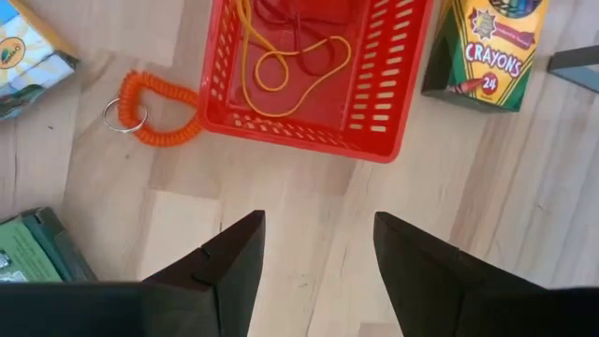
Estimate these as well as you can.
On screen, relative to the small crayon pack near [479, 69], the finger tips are lower.
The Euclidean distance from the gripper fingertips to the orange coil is 14.4 centimeters.
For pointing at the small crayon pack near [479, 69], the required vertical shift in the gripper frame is up.
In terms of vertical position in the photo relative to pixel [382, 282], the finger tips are further up.
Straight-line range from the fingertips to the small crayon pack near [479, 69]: 18.9 centimeters.
